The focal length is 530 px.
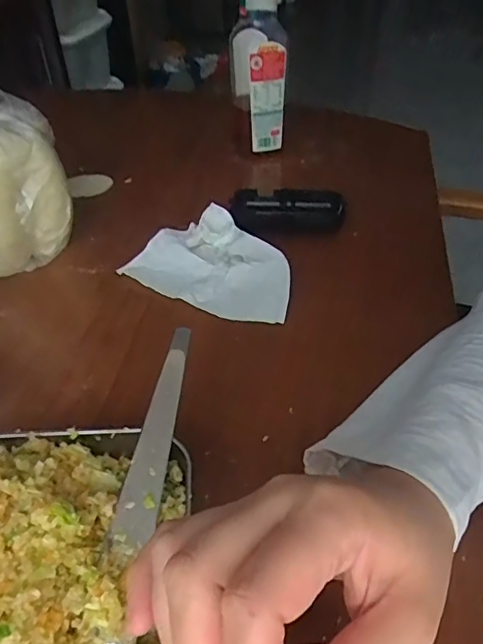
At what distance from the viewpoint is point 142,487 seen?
0.856 ft

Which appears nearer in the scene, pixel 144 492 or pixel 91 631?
pixel 91 631

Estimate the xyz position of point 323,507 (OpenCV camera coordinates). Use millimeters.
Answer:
(27, 60, 167)

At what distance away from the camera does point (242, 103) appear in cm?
64.4

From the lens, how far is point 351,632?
6.55 inches

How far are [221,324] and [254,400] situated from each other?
8.5 centimetres

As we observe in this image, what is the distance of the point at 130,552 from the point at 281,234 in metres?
0.362

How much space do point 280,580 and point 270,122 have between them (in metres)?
0.593

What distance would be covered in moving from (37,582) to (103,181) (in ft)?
1.602

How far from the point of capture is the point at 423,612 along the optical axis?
0.171 metres

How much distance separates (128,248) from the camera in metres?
0.521

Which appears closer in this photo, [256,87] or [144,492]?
[144,492]

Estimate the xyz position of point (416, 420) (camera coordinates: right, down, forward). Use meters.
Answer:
(0.092, 0.051, 0.269)

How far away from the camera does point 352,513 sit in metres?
0.168

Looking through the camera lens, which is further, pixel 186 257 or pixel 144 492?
pixel 186 257

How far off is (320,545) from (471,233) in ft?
5.199

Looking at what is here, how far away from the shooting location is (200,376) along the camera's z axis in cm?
37.6

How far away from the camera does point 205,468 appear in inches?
12.70

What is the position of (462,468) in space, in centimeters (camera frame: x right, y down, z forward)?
(10.2, 6.8, 23.6)

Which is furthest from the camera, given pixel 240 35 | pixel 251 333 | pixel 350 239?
pixel 240 35

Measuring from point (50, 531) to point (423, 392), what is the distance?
203mm

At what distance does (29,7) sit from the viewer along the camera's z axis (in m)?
1.231

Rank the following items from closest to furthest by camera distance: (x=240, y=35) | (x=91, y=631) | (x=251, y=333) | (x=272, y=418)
(x=91, y=631) < (x=272, y=418) < (x=251, y=333) < (x=240, y=35)
